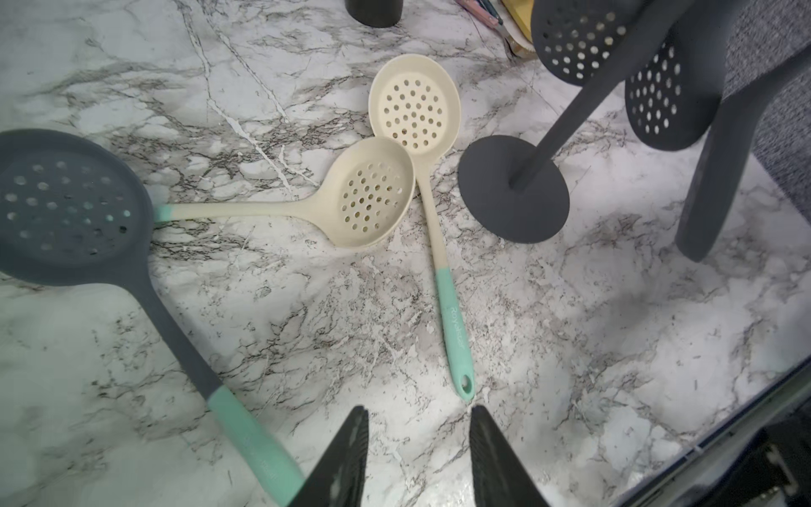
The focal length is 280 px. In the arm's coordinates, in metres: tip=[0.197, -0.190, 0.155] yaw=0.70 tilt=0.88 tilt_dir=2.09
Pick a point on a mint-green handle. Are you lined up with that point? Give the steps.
Mint-green handle: at (271, 456)
Spot straight below the gripper: (375, 399)
Offset right in the picture ~ -0.069 m
Offset up in the picture ~ -0.032 m
Picture right, in the arm's axes = (cos(yaw), sin(yaw)) = (cos(0.70), sin(0.70)) = (0.765, 0.644)
Picture up, in the arm's axes = (-sin(yaw), cos(yaw)) = (-0.644, 0.765)
Move = offset right * picture right + offset up * picture up = -0.069 * (0.765, 0.644) + (-0.032) * (-0.644, 0.765) = (-0.032, -0.069) m
New position = tip + move = (0.197, -0.190) + (-0.032, -0.069) = (0.165, -0.259) m
Length of the move = sqrt((-0.032)**2 + (-0.069)**2) = 0.076 m
Lined up (within 0.02 m)? 0.076 >= 0.02, so no
